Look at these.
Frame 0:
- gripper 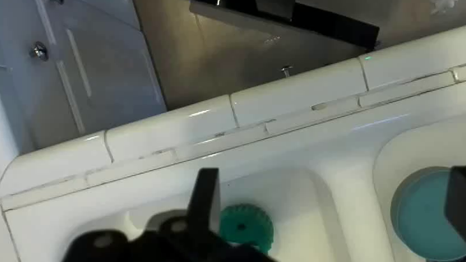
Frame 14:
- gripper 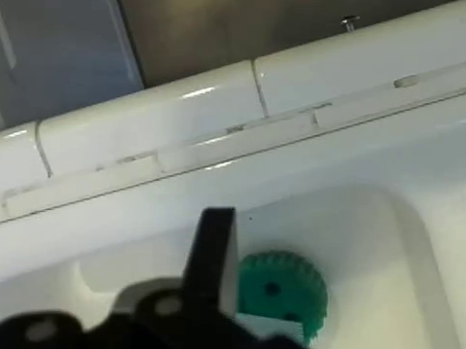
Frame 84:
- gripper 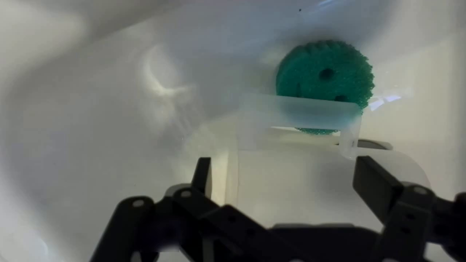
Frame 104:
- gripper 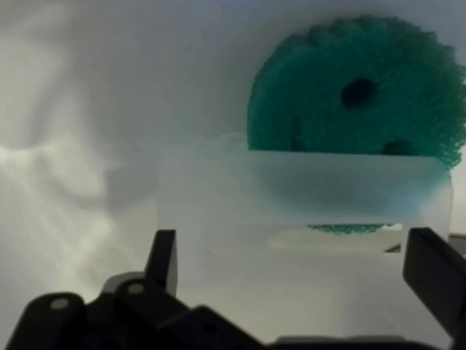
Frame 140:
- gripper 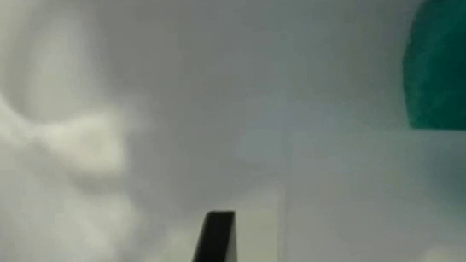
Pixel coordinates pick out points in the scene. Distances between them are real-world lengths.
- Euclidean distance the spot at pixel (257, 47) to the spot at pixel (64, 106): 2.8 inches.
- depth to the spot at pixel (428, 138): 6.9 inches.
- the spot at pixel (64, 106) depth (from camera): 9.0 inches.
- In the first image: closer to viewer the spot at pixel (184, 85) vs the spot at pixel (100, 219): The spot at pixel (100, 219).
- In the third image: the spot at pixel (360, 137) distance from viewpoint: 13.2 inches.
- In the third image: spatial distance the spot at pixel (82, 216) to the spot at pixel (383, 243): 18.2 inches.
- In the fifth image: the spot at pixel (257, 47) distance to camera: 8.3 inches.
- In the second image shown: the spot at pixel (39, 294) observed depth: 28.5 inches.
